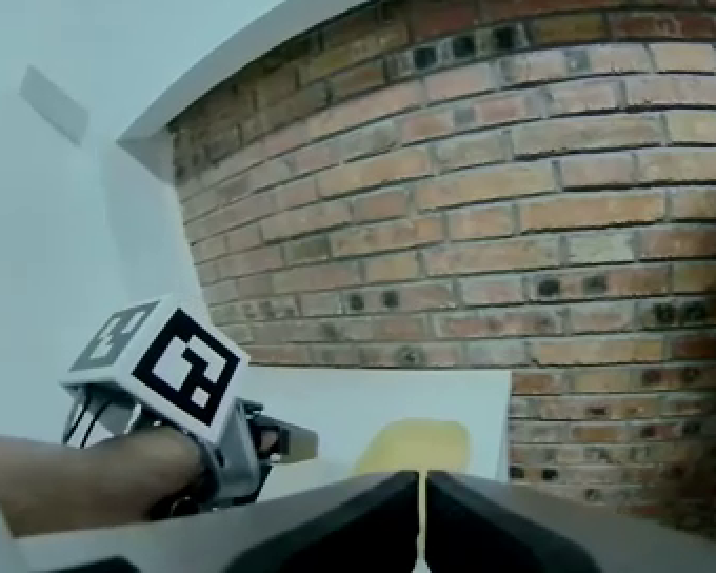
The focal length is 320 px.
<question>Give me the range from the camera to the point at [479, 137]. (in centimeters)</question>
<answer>Roughly 47.3 centimeters.</answer>
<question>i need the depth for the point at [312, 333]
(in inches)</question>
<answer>Roughly 29.0 inches.</answer>
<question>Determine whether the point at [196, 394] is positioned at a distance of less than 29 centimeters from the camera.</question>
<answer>Yep.</answer>
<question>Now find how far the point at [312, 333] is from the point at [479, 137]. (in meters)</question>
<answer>Roughly 0.529 meters.</answer>
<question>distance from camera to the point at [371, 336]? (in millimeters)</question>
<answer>Roughly 656 millimeters.</answer>
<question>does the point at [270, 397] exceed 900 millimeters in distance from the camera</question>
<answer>Nope.</answer>
